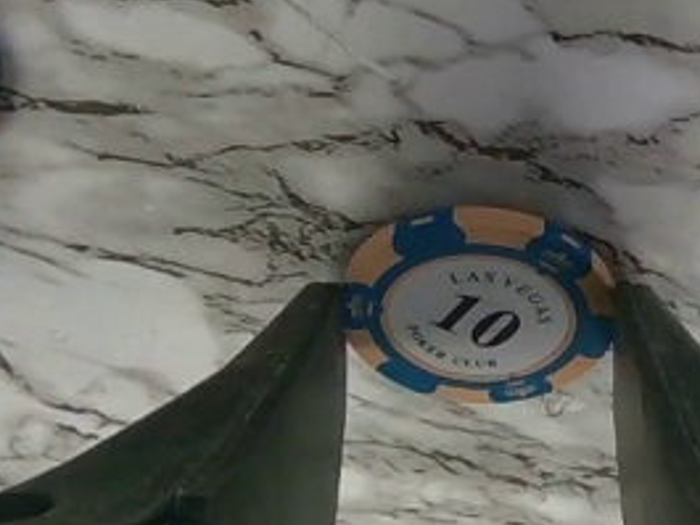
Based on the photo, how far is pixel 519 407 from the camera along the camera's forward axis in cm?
17.4

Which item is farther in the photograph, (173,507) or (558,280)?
(558,280)

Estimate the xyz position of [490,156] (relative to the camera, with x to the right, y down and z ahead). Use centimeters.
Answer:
(1.9, -1.4, 13.7)

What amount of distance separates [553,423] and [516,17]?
8.0 cm

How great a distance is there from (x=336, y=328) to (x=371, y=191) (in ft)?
0.085

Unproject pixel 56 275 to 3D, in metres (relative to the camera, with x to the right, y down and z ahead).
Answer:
(-0.043, 0.002, 0.166)

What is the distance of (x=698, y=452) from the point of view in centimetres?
8.2

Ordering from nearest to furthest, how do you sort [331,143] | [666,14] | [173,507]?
1. [173,507]
2. [666,14]
3. [331,143]

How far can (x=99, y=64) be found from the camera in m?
0.136

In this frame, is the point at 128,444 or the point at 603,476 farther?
the point at 603,476

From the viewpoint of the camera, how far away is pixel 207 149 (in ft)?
0.470

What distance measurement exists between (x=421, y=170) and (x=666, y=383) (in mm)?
52

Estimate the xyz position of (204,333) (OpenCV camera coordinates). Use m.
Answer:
(-0.022, 0.011, 0.171)

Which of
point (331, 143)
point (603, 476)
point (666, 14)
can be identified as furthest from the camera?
point (603, 476)

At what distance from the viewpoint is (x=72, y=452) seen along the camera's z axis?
19.9cm

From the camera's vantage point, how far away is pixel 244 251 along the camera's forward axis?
0.156m

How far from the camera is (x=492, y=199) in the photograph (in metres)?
0.142

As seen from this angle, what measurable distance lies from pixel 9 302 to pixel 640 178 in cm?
9.9

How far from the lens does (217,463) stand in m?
0.088

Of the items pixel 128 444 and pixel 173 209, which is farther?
pixel 173 209

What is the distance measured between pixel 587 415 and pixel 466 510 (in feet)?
0.120

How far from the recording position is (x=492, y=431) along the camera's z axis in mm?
180
